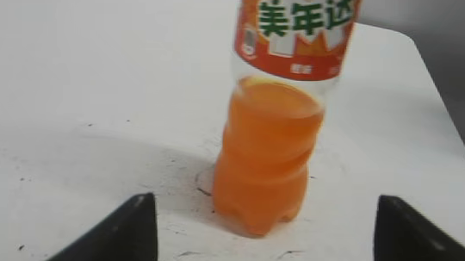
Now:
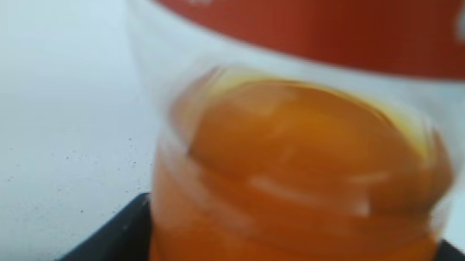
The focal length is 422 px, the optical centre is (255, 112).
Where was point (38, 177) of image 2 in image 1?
[161, 117]
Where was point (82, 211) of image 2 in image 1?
[181, 134]
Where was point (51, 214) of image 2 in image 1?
[168, 132]
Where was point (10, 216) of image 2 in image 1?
[150, 130]
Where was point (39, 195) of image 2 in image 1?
[162, 124]
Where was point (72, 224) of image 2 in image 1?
[177, 138]
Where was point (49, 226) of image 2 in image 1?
[167, 137]
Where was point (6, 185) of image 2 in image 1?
[147, 117]
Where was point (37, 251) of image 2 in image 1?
[163, 145]
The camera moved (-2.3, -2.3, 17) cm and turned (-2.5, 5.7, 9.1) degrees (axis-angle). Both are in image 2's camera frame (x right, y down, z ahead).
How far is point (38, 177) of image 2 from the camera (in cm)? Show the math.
In image 1: (161, 117)
Lens distortion: small
Without the rotation = (161, 117) rotated by (2.5, -5.7, -9.1) degrees = (117, 117)
Shift in x = 117 - 38 = 79 px
Pixels from centre = 117 - 255 = -138 px
Depth = (focal length · move right - pixels from centre · move ahead) / shift = (422 · (-2.3) - (-138) · 17) / 79 = (-970.6 - (-2346)) / 79 = 1375.4 / 79 = 17.4 cm
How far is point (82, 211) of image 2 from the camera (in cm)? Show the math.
In image 1: (181, 134)
Lens distortion: small
Without the rotation = (181, 134) rotated by (2.5, -5.7, -9.1) degrees = (140, 131)
Shift in y = 131 - 211 = -80 px
Pixels from centre = 131 - 112 = 19 px
Depth = (focal length · move down - pixels from centre · move ahead) / shift = (422 · (-2.3) - 19 · 17) / (-80) = (-970.6 - 323) / (-80) = -1293.6 / (-80) = 16.2 cm
